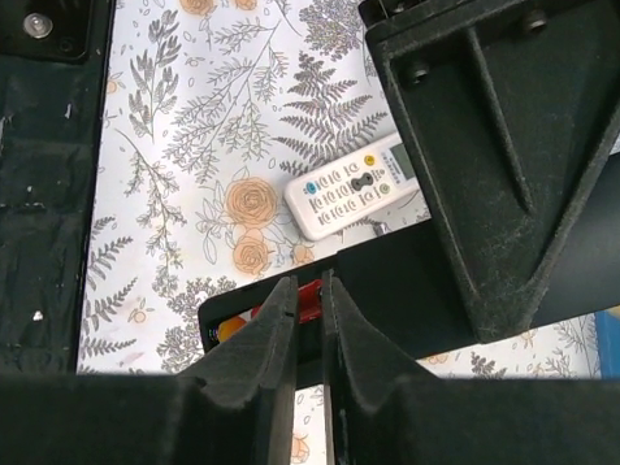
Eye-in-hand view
Give the depth of the spot at pixel (495, 61) relative to the camera.
Answer:
about 129 millimeters
Give the depth of the spot at pixel (300, 255) relative to the camera.
Answer:
about 394 millimeters
Give the depth of the spot at pixel (202, 196) relative to the camera.
Answer:
about 385 millimeters
Give the depth of the spot at pixel (116, 199) relative to the camera.
Answer:
about 371 millimeters
